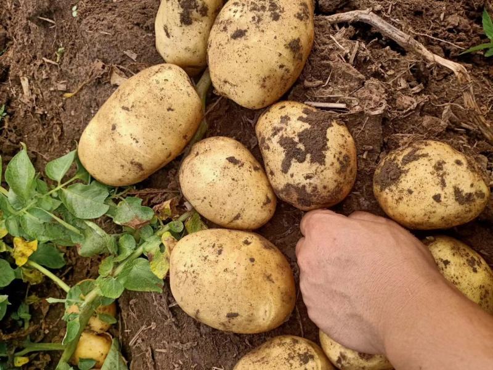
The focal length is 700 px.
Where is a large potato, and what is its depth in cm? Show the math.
Pixel: (232, 280)
Opposite edges: (171, 257), (294, 304)
Apparent size = √((294 - 171)² + (304 - 257)²) = 132 px
Actual size ≈ 10.2 cm
Depth = focal length · actual size / apparent size = 700 · 10.2 / 132 = 54.1 cm
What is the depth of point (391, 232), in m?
0.53
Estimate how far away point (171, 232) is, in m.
0.60
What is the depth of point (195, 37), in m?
0.58
